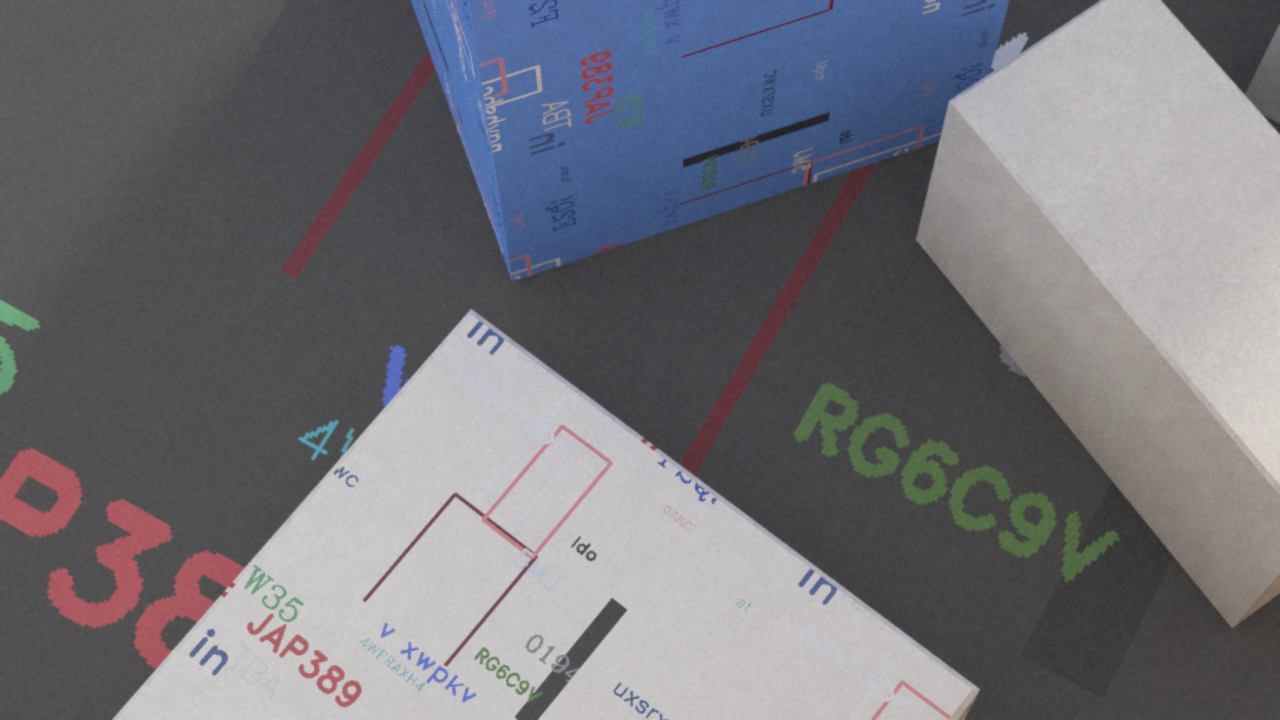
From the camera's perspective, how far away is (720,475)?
0.351m

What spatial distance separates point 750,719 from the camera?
31.2 centimetres

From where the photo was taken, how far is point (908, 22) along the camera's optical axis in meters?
0.327

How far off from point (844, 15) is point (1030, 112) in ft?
0.088

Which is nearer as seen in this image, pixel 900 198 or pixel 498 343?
pixel 498 343

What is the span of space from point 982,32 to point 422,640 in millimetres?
112

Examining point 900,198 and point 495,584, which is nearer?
point 495,584

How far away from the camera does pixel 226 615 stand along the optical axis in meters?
0.317

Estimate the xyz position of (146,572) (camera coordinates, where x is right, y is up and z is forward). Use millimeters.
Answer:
(-69, -30, 346)

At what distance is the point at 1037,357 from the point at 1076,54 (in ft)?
0.153

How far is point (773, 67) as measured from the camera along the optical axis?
32.5 cm

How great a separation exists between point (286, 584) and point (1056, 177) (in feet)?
0.365

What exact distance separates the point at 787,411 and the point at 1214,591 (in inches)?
2.53

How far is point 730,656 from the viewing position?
0.315m

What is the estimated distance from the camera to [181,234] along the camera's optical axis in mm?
364

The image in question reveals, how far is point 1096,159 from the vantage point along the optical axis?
0.316 m

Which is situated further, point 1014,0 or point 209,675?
point 1014,0

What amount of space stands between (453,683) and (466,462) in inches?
1.16

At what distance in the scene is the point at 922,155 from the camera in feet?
1.206

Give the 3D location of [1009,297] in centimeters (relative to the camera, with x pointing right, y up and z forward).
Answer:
(5.1, 0.9, 34.2)

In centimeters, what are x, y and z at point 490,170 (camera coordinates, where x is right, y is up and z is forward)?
(-2.0, 2.5, 33.3)
